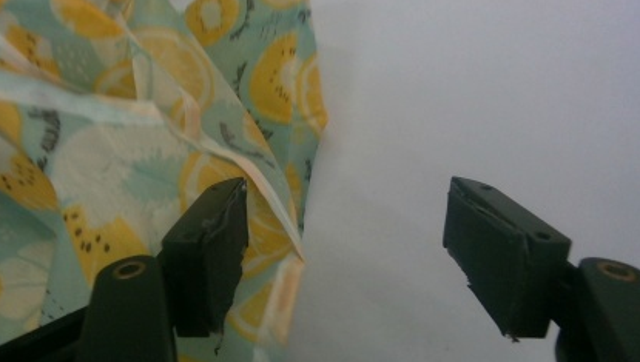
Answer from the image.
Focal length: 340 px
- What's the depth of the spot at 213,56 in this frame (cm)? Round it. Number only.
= 19
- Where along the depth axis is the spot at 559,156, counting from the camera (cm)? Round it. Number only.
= 18
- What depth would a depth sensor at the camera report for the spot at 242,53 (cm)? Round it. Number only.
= 18
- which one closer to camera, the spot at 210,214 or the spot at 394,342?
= spot at 210,214
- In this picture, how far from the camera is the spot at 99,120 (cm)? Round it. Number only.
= 8
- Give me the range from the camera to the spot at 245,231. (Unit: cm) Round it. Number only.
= 9
